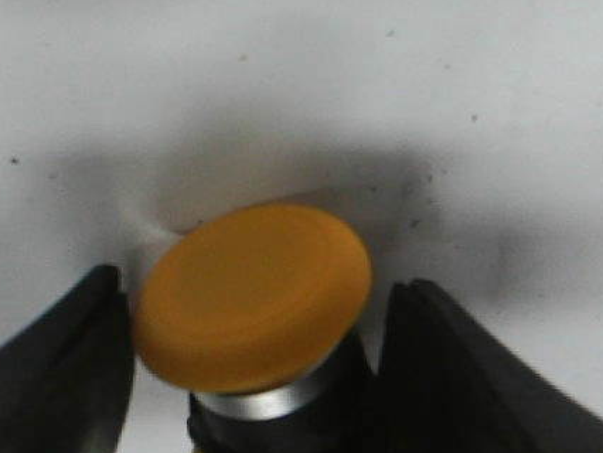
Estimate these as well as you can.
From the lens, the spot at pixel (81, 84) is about 108 millimeters away.
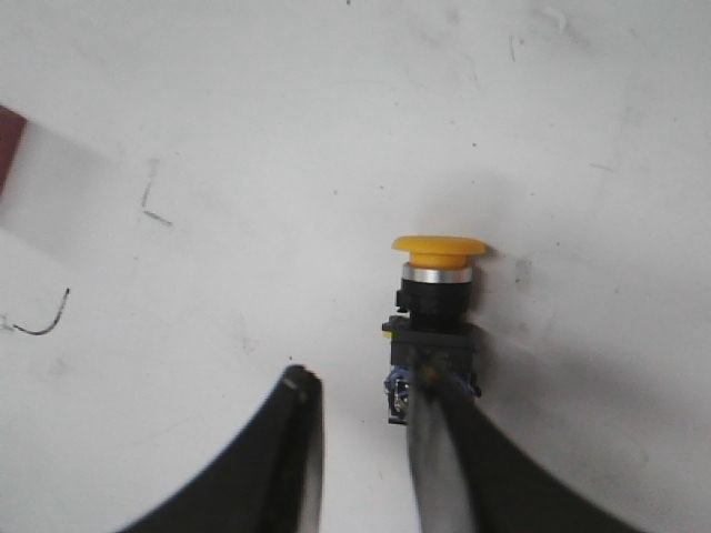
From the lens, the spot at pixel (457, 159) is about 240 millimeters away.
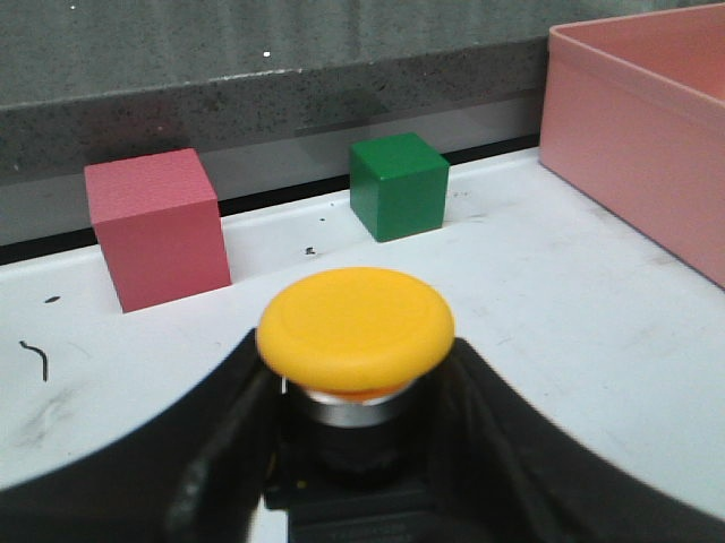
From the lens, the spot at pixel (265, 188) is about 379 millimeters away.
